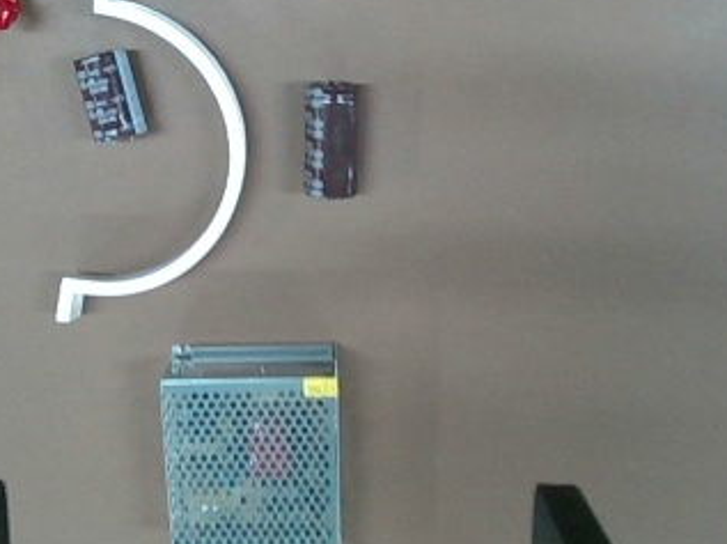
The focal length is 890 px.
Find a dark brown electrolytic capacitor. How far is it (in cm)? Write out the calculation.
Pixel: (331, 104)
Endpoints: (332, 81), (332, 198)
Apparent size = 198 - 81 = 117 px
Actual size ~ 6.2 cm
Distance = focal length * actual size / apparent size = 890 * 6.2 / 117 = 47.2 cm
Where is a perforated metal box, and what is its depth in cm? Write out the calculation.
Pixel: (251, 414)
Endpoints: (166, 452), (338, 452)
Apparent size = 338 - 166 = 172 px
Actual size ~ 9.7 cm
Distance = focal length * actual size / apparent size = 890 * 9.7 / 172 = 50.2 cm
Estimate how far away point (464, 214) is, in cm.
50.8
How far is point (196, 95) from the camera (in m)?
0.496
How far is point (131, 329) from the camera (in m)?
0.523
